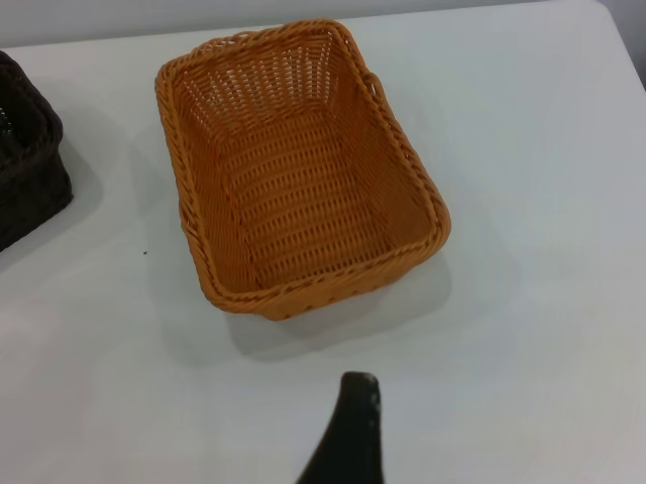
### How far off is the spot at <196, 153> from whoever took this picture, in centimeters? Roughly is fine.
56 centimeters

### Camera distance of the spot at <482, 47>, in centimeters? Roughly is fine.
69 centimeters

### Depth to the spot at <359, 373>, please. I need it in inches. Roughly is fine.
19 inches

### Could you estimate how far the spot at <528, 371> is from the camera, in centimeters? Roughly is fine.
48 centimeters

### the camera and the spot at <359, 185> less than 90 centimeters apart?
Yes

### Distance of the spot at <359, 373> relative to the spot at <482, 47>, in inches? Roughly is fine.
16 inches

